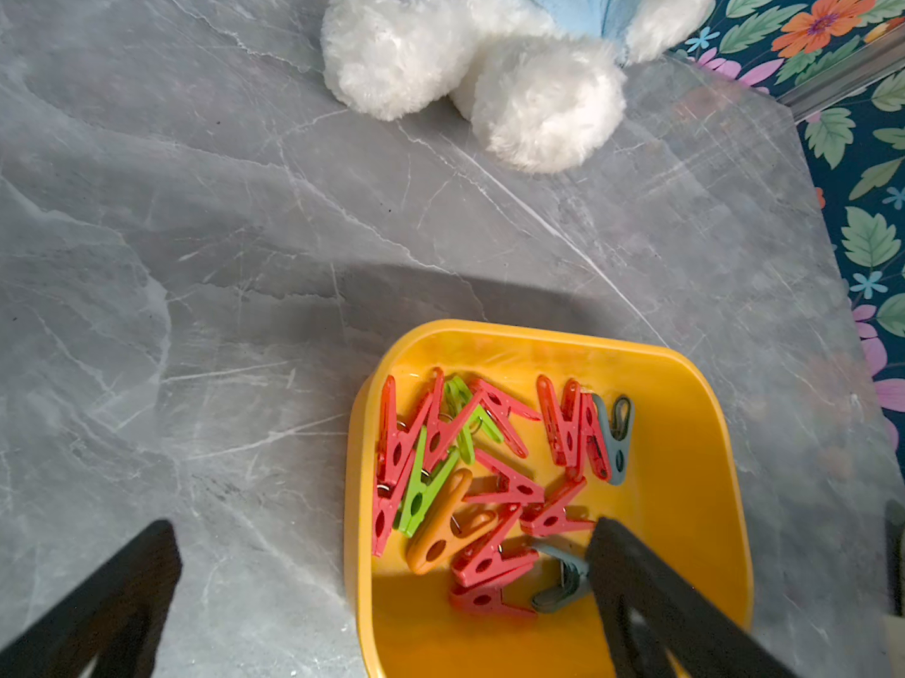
Looking down the gripper's axis, the fingertips are behind the green peg @ [418, 499] by 10.7 cm.
Projected onto the approach axis, the distance from the fingertips to the red clothespin @ [519, 489] comes to 13.0 cm.
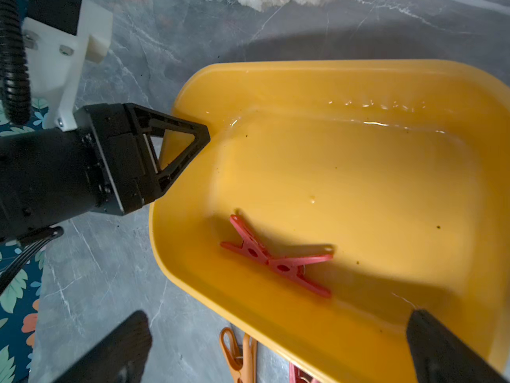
Looking down the gripper's axis, the fingertips are behind the yellow box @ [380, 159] by 11.6 cm.
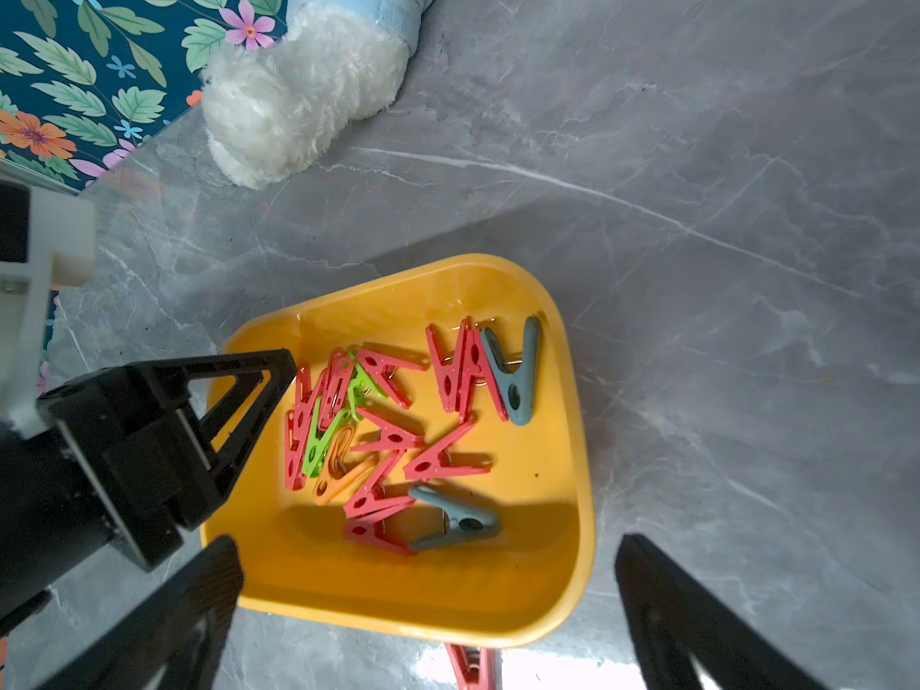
Looking down the gripper's axis, the fingertips are behind the red A-shaped plastic clothespin @ [396, 439] by 14.1 cm.
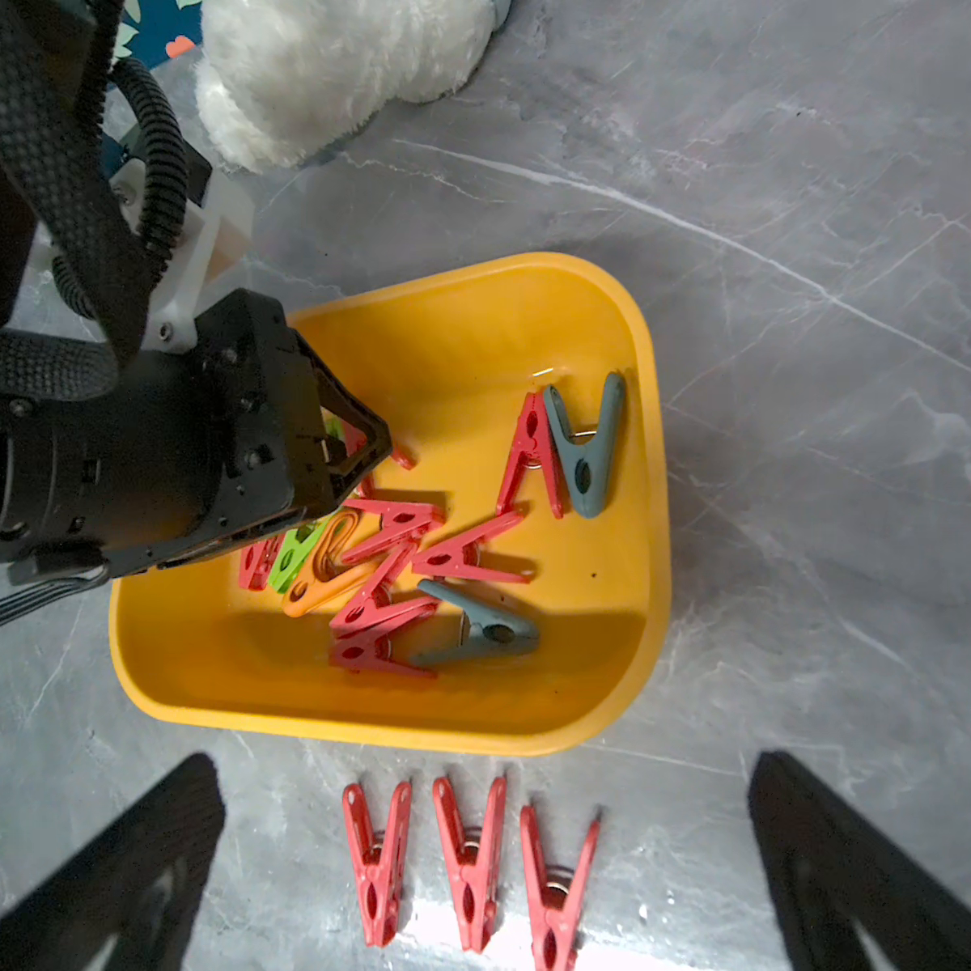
Looking down the gripper's axis, the fingertips are behind the grey-blue clothespin @ [586, 460] by 14.7 cm.
